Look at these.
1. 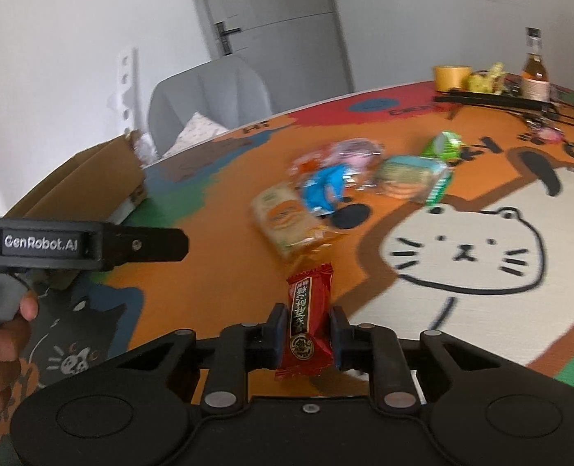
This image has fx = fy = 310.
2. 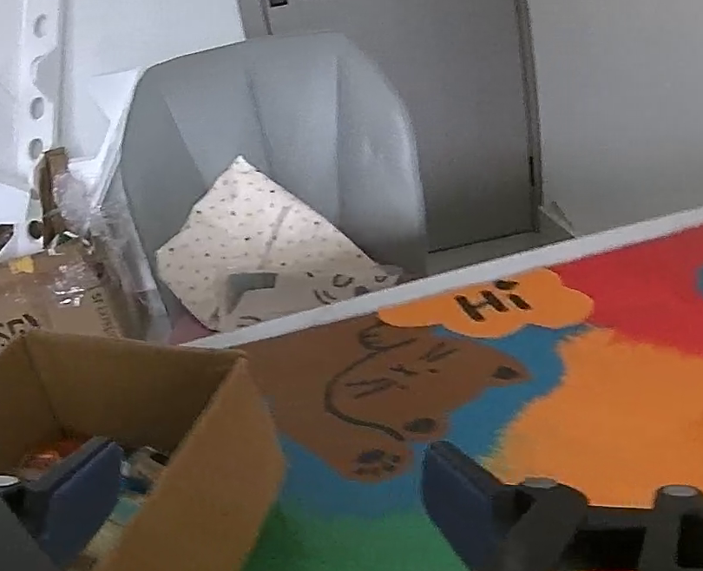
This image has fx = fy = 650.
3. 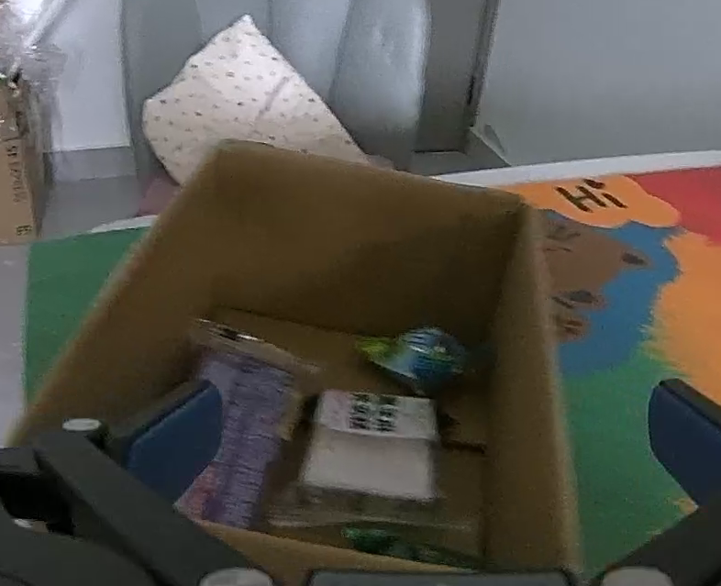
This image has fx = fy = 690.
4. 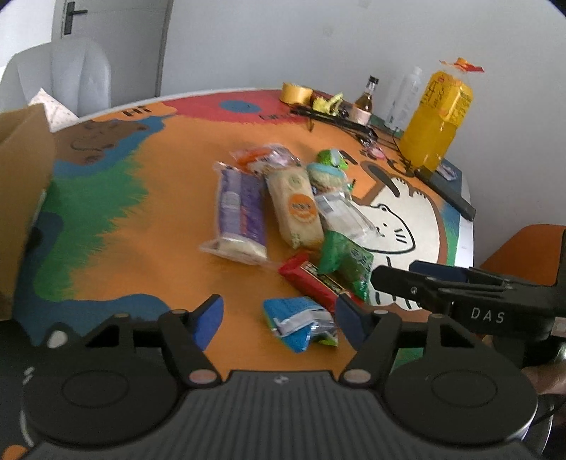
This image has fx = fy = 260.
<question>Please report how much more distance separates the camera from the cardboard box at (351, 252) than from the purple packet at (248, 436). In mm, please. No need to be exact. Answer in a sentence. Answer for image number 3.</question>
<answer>The additional distance from the camera to the cardboard box at (351, 252), beyond the purple packet at (248, 436), is 70 mm.</answer>
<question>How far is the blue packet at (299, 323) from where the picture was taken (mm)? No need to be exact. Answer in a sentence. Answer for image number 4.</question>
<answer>The distance between the camera and the blue packet at (299, 323) comes out to 160 mm.</answer>
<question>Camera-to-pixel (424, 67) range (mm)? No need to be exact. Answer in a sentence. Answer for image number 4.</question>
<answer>Pixel (424, 67) has a depth from the camera of 661 mm.</answer>
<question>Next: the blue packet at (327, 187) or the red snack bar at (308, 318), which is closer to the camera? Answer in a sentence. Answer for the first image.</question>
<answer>Depth-wise, of the blue packet at (327, 187) and the red snack bar at (308, 318), the nearer is the red snack bar.</answer>
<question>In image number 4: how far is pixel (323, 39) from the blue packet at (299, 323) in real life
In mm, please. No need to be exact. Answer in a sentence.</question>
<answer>The actual distance between the blue packet at (299, 323) and pixel (323, 39) is close to 1094 mm.</answer>
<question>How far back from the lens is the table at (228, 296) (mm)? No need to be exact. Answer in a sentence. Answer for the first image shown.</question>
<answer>The depth of the table at (228, 296) is 211 mm.</answer>
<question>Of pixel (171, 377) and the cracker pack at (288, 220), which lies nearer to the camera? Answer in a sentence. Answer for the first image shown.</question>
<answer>Of pixel (171, 377) and the cracker pack at (288, 220), nearest the camera position is pixel (171, 377).</answer>
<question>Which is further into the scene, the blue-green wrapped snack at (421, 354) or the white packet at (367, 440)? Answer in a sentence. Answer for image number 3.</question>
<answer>When the blue-green wrapped snack at (421, 354) and the white packet at (367, 440) are compared by camera distance, the farther is the blue-green wrapped snack.</answer>
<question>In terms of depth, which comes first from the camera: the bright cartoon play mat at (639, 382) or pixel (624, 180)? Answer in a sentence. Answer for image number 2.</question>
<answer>For the bright cartoon play mat at (639, 382) versus pixel (624, 180), closer to the camera is the bright cartoon play mat at (639, 382).</answer>
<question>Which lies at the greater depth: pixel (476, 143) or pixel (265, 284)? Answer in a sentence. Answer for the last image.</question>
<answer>Depth comparison of pixel (476, 143) and pixel (265, 284): the farther is pixel (476, 143).</answer>
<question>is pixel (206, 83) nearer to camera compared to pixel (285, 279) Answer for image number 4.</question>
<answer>nope</answer>
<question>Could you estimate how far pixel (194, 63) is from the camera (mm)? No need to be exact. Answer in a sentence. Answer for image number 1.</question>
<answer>The distance between the camera and pixel (194, 63) comes out to 1652 mm.</answer>
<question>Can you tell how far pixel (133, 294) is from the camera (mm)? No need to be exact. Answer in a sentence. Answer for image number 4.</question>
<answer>Measured from the camera, pixel (133, 294) is 173 mm away.</answer>
